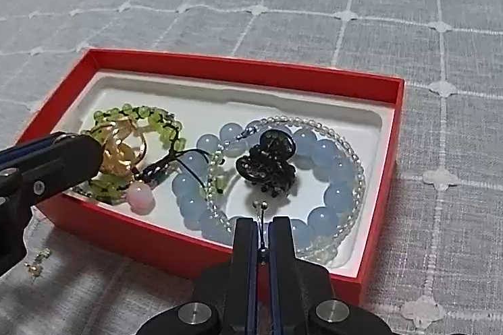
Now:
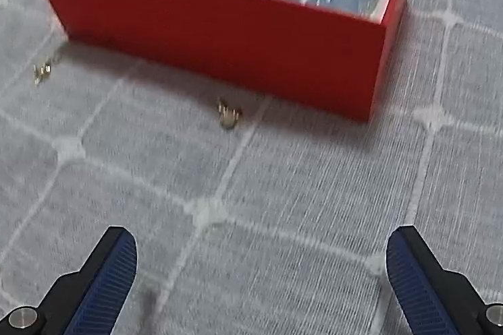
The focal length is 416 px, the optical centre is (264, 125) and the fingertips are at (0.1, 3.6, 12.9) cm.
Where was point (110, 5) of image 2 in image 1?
[88, 220]
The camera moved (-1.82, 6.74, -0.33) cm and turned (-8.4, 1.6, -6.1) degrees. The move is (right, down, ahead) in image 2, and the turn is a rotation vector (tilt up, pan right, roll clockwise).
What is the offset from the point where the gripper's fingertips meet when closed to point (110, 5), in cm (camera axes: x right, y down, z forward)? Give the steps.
Same point in image 1: (88, 220)
Lens distortion: too large to triangulate
Estimated depth: about 18.5 cm
Right of the camera: about -7.4 cm
Down from the camera: about -5.8 cm
From the fingertips = (right, down, depth) - fingertips = (-7.4, -5.8, 18.5) - (0.1, 3.6, 12.9) = (-7.5, -9.4, 5.6) cm
Is that point where the fingertips would close? no
